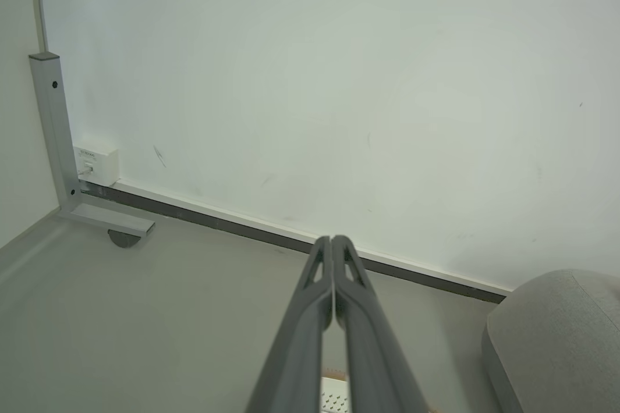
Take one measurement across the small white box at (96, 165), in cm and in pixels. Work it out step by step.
Physical span ≈ 9.5 cm
Edge pixels: (95, 144), (98, 184)
Apparent span = sqrt((98 - 95)^2 + (184 - 144)^2) = 40 px
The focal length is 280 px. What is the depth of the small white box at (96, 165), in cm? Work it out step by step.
Distance = focal length * physical span / apparent span = 280 * 9.5 / 40 = 66.5 cm
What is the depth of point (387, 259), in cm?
82.8
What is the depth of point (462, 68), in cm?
55.9
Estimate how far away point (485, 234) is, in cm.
78.3
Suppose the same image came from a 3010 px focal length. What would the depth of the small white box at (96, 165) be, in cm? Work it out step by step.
Distance = focal length * physical span / apparent span = 3010 * 9.5 / 40 = 714.9 cm
